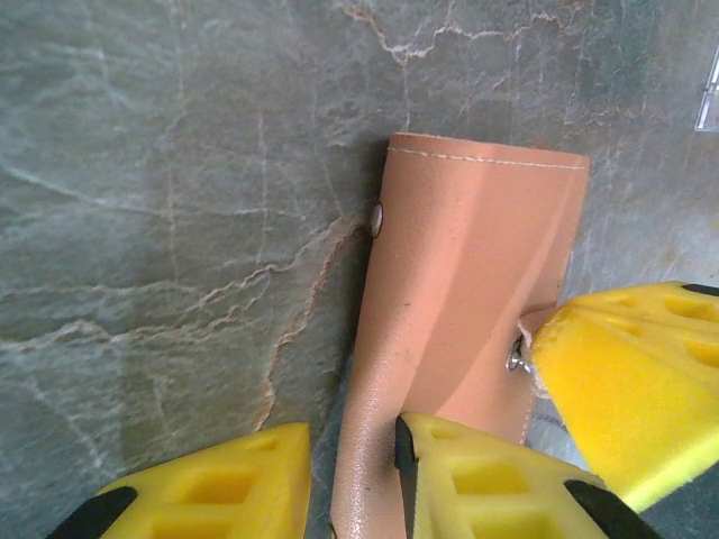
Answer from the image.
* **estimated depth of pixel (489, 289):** 99 mm
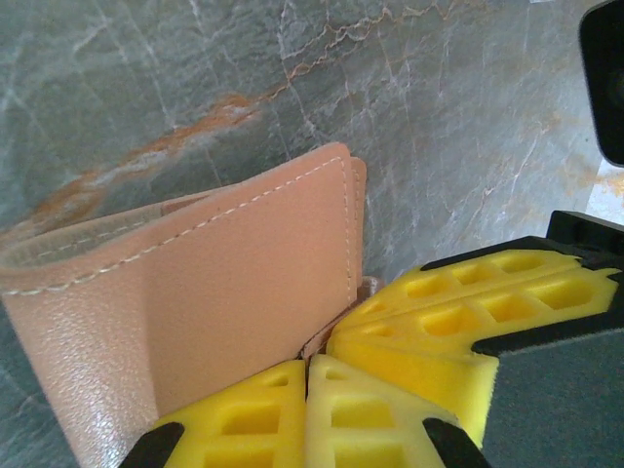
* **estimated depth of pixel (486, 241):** 221 mm
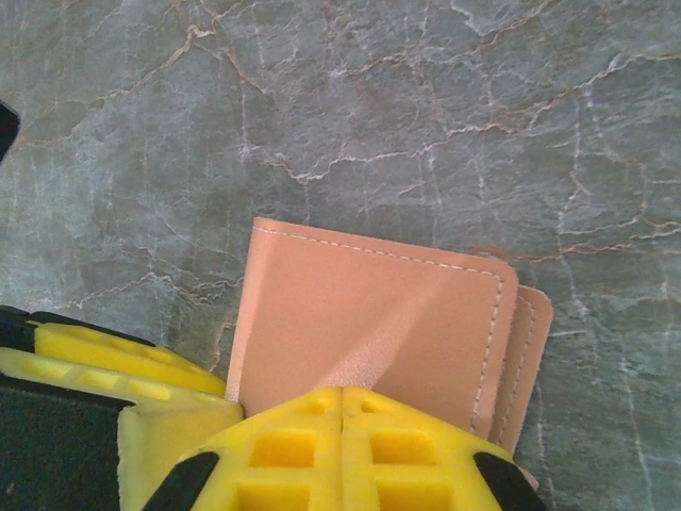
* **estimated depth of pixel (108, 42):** 175 mm
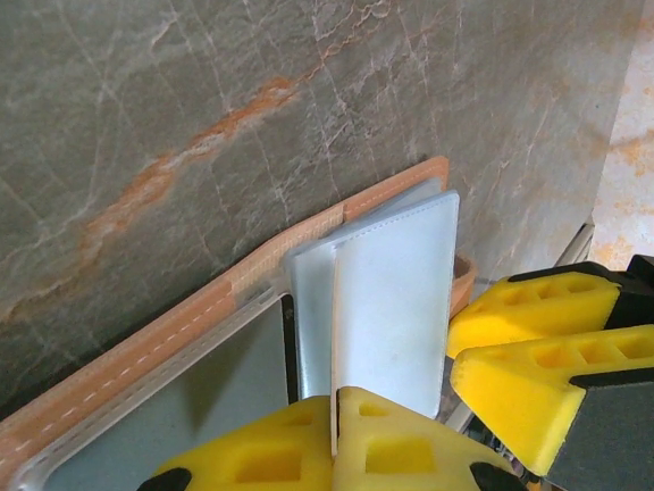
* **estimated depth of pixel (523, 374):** 130 mm
